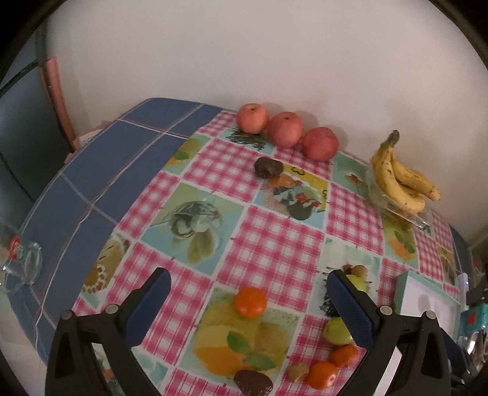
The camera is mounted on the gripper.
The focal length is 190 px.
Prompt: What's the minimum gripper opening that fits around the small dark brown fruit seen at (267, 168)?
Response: Around 3.5 centimeters across.

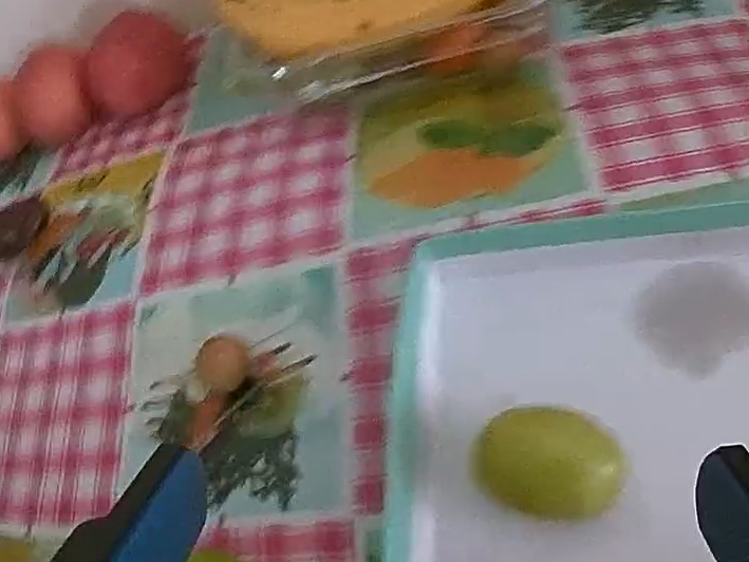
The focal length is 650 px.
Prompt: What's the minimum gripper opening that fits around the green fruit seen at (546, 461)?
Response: Around 5.0 centimeters across.

